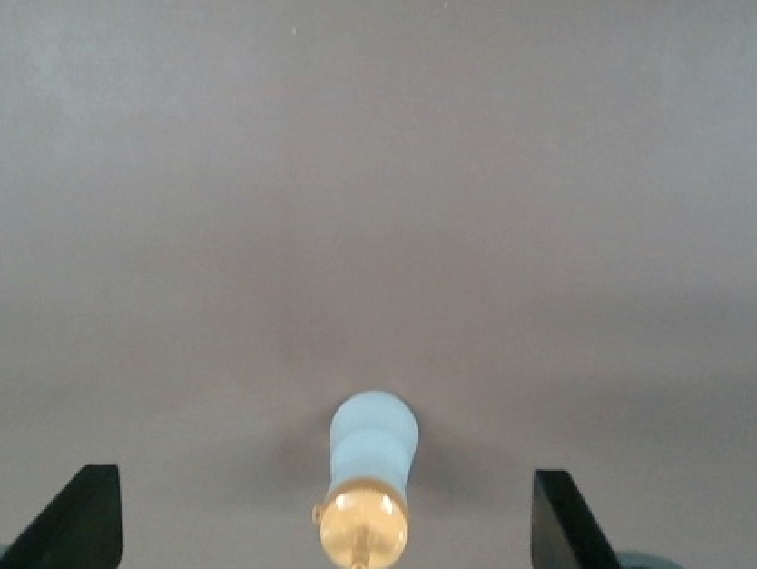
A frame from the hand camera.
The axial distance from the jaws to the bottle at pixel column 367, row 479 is 260 mm.
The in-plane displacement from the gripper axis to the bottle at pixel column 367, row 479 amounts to 7 mm to the right and 127 mm down.
